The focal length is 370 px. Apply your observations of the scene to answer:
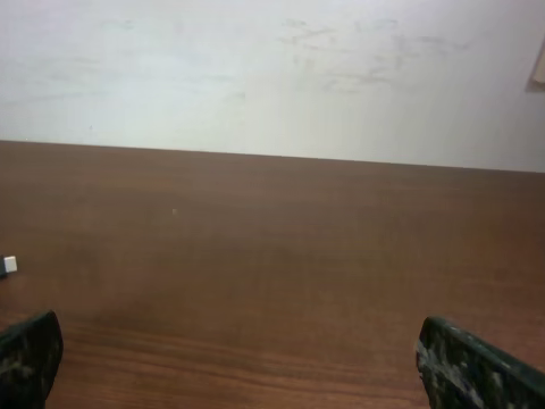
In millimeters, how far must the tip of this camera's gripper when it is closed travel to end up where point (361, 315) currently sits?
260

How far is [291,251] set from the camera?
1.325 ft

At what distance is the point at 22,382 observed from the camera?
75 millimetres

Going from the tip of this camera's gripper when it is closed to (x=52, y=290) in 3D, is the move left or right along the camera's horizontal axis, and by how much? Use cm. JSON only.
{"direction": "left", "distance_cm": 19.8}

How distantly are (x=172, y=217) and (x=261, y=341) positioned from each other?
0.211 m

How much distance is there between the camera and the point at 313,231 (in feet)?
1.450

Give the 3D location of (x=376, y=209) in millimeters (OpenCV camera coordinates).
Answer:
(134, 7, 493)

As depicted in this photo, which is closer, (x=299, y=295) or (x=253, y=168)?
(x=299, y=295)

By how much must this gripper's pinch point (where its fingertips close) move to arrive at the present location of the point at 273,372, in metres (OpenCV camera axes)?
(0.008, 0.091, 0.181)

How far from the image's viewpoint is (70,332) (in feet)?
0.955

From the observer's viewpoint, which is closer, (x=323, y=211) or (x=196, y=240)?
(x=196, y=240)

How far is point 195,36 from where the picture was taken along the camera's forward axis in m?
0.539

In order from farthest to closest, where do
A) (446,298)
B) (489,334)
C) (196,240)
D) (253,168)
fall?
(253,168) > (196,240) > (446,298) > (489,334)

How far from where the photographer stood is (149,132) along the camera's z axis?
61.5cm

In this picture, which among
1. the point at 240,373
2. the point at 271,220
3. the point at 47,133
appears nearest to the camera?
the point at 240,373

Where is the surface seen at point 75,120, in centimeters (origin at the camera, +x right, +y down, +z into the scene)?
(-34.1, -14.5, 61.0)

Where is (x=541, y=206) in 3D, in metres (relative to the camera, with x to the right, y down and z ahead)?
(0.363, 0.002, 0.527)

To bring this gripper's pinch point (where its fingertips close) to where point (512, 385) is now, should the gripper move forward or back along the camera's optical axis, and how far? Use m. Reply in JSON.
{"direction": "back", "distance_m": 0.027}

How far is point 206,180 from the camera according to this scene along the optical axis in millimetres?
541

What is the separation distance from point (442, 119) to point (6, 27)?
2.280ft

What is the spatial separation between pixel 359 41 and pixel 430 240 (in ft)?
0.974

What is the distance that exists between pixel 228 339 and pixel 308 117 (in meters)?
0.396

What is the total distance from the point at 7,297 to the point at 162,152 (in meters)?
0.350

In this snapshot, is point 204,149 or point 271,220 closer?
point 271,220

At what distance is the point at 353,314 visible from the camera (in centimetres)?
33.2

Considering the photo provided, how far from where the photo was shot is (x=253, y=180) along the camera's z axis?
1.802ft

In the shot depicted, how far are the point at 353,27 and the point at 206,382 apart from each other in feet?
1.603
